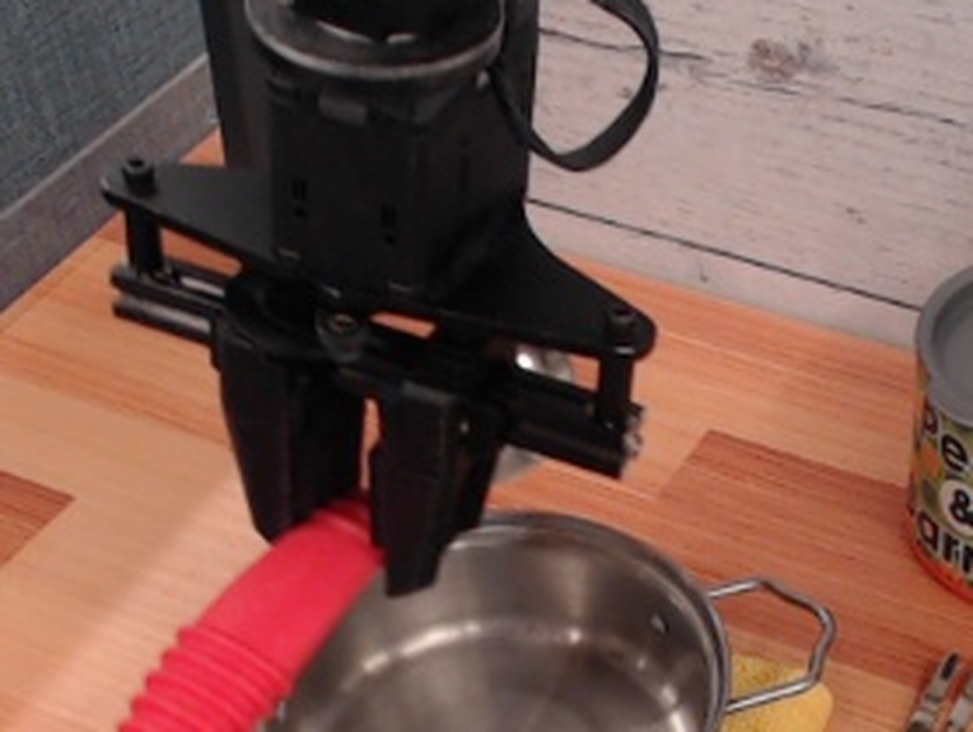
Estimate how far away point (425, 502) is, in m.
0.376
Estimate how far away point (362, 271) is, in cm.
35.2
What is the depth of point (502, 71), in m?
0.354
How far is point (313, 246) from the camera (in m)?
0.353
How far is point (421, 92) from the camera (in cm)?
32.7
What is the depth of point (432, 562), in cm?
38.6
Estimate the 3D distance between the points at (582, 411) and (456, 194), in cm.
4.2
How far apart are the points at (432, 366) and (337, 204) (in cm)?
3.2
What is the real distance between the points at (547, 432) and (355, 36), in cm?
7.7
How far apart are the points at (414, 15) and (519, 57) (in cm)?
4.4
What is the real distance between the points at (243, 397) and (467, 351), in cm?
4.3
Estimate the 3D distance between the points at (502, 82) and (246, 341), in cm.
6.2
